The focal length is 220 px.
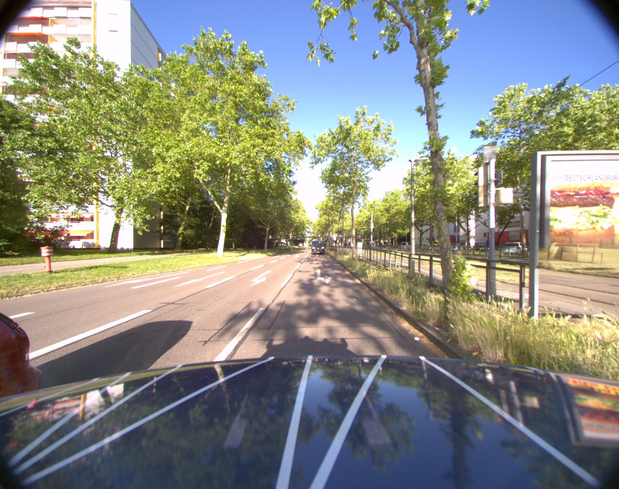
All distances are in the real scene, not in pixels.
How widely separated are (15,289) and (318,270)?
1262 cm

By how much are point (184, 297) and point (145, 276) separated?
6.75 meters

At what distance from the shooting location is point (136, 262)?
1517 cm

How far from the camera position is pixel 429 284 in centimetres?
636

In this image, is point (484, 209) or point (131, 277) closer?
point (484, 209)

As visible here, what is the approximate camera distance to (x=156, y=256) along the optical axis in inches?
816

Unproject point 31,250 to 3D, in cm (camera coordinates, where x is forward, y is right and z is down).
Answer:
(1548, -1991, 25)

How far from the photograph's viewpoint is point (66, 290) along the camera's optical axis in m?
8.65

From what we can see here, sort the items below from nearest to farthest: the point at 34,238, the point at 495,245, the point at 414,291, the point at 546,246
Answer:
the point at 546,246 < the point at 495,245 < the point at 414,291 < the point at 34,238

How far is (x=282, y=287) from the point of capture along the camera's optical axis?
8.70 metres

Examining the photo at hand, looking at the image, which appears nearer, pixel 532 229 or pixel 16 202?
pixel 532 229

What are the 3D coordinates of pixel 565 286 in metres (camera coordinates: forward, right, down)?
(3.17, 3.73, 0.57)

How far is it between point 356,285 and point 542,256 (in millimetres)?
5794

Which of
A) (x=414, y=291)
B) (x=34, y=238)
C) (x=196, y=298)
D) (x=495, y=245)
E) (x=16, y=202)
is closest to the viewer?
(x=495, y=245)

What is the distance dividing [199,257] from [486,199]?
70.6ft

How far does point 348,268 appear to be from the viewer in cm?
1299

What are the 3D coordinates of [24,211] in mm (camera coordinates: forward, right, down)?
(14487, -19057, -2324)

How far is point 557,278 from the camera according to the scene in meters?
3.17

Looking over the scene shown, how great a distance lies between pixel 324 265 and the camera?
16.6 meters

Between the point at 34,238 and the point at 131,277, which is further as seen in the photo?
the point at 34,238

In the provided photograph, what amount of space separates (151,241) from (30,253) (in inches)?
1030

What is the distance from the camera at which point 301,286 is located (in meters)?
8.92

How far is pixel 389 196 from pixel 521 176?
2358cm
